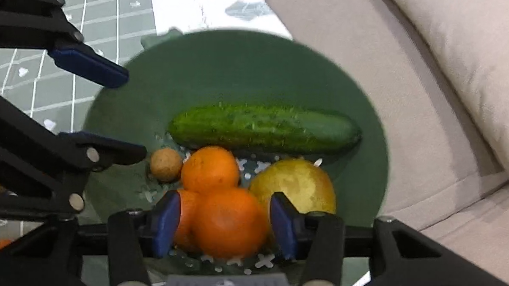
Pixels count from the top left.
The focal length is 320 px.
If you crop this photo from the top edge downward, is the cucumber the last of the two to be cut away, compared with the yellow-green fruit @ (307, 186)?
No
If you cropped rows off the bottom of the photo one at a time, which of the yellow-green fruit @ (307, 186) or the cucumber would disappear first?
The yellow-green fruit
